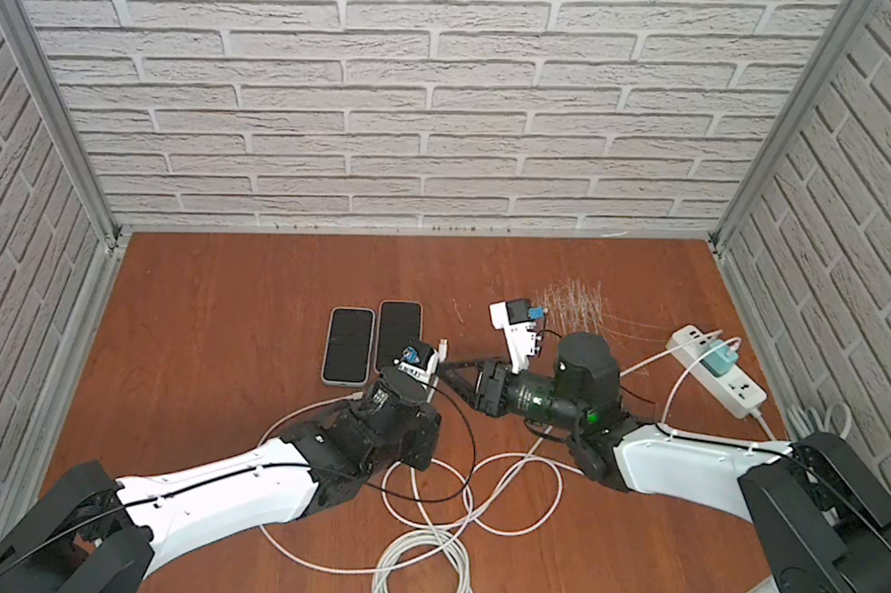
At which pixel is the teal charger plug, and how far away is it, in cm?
(719, 361), 97.5 cm
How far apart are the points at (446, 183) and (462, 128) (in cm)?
11.8
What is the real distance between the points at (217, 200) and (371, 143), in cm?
31.9
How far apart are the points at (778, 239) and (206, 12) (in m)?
1.005
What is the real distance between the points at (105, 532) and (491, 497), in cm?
56.4
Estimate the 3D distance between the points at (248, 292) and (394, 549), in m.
0.517
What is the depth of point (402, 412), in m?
0.653
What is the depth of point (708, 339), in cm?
103.5
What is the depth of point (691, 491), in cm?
58.8
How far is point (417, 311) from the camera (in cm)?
110.7
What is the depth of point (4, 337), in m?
0.940
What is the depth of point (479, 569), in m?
0.845
